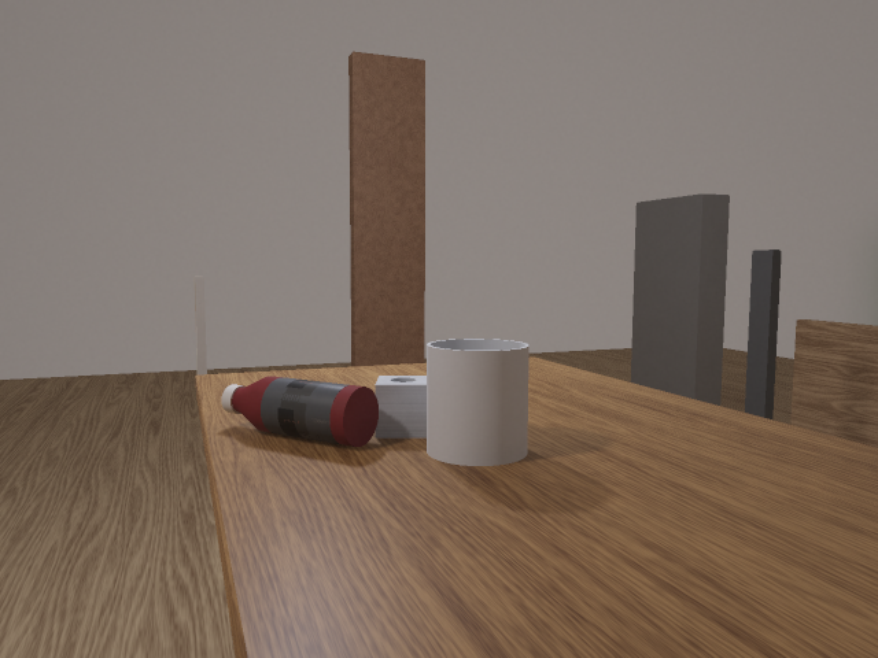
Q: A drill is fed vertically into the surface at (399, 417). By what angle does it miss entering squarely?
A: 90 deg
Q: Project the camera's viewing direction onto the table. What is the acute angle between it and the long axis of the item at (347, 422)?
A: 60 deg
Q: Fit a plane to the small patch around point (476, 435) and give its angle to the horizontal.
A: 90 deg
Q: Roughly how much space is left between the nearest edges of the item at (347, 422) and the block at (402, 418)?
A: 0.5 cm
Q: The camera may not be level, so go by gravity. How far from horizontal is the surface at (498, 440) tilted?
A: 90 deg
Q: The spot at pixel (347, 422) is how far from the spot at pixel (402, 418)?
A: 7.0 cm
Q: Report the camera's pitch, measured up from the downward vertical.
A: 84 deg
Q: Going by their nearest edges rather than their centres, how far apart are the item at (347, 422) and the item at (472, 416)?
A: 5.5 cm
